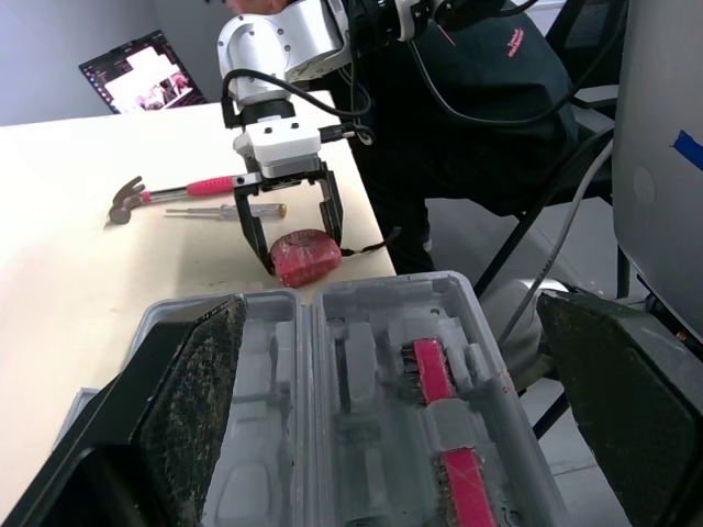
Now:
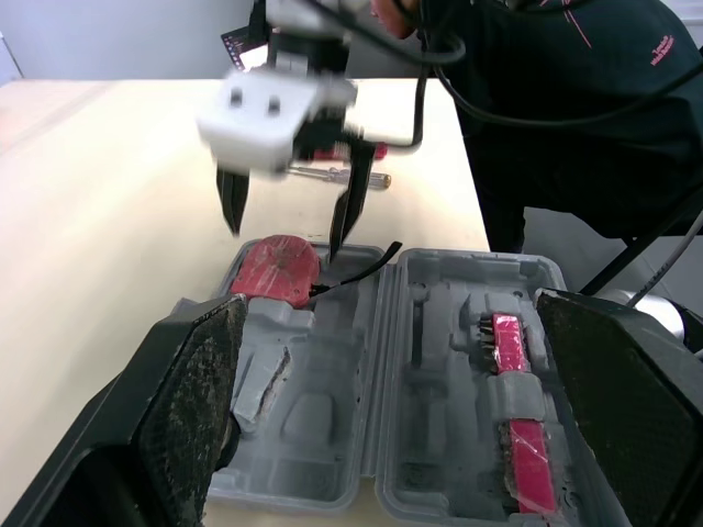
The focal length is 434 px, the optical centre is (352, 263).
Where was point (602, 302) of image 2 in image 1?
on the gripper
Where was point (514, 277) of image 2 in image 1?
[429, 295]
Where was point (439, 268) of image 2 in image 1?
[355, 300]
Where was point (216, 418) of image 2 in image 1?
on the gripper
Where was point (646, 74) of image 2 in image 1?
[505, 65]
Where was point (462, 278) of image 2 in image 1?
[380, 304]
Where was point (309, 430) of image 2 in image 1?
[248, 513]
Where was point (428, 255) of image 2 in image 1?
[342, 288]
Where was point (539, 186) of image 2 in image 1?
[433, 177]
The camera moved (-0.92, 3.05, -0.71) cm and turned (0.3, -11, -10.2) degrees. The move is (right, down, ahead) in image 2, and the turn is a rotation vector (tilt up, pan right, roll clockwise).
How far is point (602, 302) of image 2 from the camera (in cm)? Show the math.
In image 1: it moves with the camera, so can't triangulate
Depth by eye: about 8.3 cm
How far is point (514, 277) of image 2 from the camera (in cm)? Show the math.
In image 1: (429, 295)
Lens distortion: small
Without the rotation = (429, 295) rotated by (-0.3, 11, 10.2) degrees = (511, 321)
Shift in y = 321 - 277 = 44 px
Pixels from centre = 321 - 263 = 58 px
Depth = (focal length * move down - pixels from centre * move ahead) / shift = (434 * 3.05 - 58 * (-0.71)) / 44 = (1323.7 - (-41.18)) / 44 = 1364.88 / 44 = 31.0 cm
